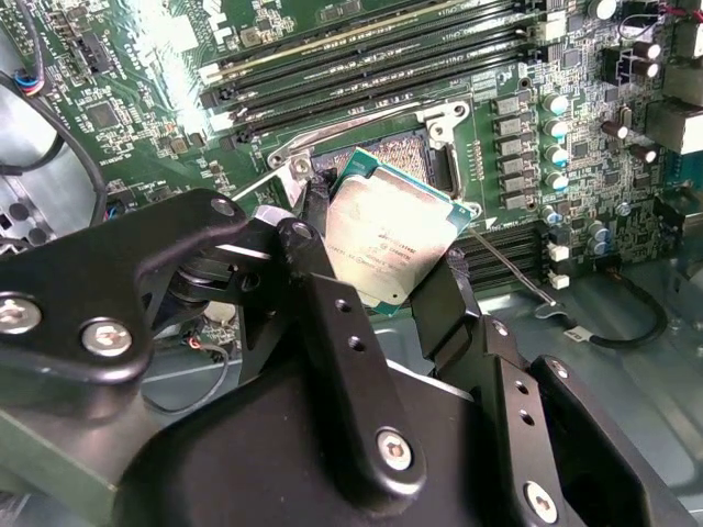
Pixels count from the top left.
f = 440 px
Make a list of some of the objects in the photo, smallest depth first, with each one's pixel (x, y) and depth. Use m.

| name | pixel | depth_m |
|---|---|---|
| black cable | [38, 62] | 0.183 |
| silver cylindrical capacitor | [647, 51] | 0.188 |
| black RAM slot | [223, 93] | 0.191 |
| silver cylindrical capacitor | [644, 68] | 0.192 |
| silver cylindrical capacitor | [557, 129] | 0.209 |
| silver cylindrical capacitor | [614, 129] | 0.209 |
| green computer motherboard | [526, 112] | 0.211 |
| silver cylindrical capacitor | [647, 155] | 0.212 |
| black cable | [95, 174] | 0.215 |
| black cable | [660, 316] | 0.220 |
| silver cylindrical capacitor | [557, 181] | 0.223 |
| silver cylindrical capacitor | [548, 214] | 0.235 |
| silver cylindrical capacitor | [598, 230] | 0.240 |
| silver cylindrical capacitor | [597, 247] | 0.245 |
| black cable | [212, 391] | 0.266 |

